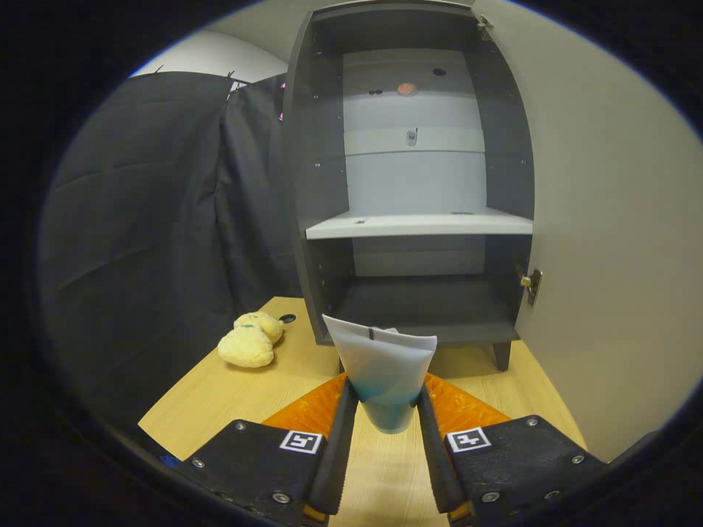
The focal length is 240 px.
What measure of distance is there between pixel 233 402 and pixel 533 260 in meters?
0.583

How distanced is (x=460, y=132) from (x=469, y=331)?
515 mm

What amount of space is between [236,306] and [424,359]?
1008 mm

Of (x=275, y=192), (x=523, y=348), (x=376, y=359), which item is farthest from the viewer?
(x=275, y=192)

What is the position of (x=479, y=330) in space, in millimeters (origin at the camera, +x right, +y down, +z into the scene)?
(193, 118, 316)

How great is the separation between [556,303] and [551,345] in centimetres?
6.1

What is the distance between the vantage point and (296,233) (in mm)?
323

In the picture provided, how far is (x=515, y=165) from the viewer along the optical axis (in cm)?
31.7

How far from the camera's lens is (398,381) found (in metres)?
0.097

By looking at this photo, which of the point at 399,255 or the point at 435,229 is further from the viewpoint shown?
the point at 399,255

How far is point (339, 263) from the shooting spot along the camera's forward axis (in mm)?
470

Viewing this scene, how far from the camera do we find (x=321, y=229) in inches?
12.62

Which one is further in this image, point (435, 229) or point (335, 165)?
point (335, 165)

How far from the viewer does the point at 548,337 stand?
203 mm

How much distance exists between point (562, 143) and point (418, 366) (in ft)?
0.948

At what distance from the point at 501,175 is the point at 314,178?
0.362 meters

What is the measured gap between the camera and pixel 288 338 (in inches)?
22.06

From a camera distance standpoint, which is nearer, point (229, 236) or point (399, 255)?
point (399, 255)

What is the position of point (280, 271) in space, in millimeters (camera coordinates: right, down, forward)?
(-278, 35, 913)

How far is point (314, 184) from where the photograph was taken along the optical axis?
0.366m

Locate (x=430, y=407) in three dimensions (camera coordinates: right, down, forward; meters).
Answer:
(0.035, 0.079, 0.090)

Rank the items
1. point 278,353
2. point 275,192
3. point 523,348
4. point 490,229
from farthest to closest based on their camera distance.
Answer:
1. point 275,192
2. point 278,353
3. point 523,348
4. point 490,229
